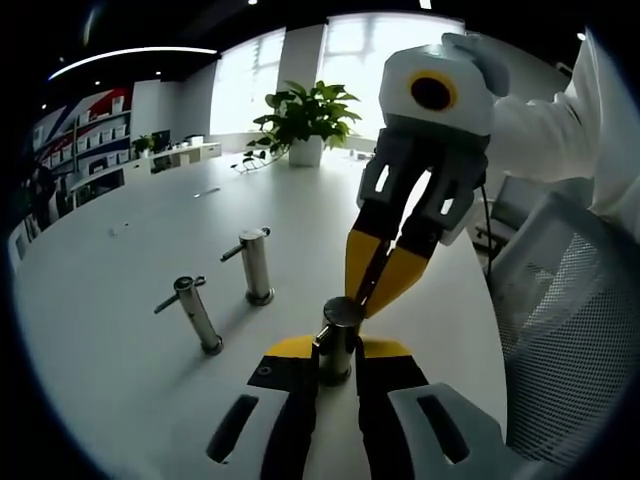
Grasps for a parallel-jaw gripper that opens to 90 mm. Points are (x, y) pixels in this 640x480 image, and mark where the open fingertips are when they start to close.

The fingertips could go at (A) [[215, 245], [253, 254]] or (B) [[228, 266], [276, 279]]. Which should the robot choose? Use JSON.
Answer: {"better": "B", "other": "finger_hits_object"}

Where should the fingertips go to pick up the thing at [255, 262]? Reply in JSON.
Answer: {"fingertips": [[240, 256], [272, 280]]}

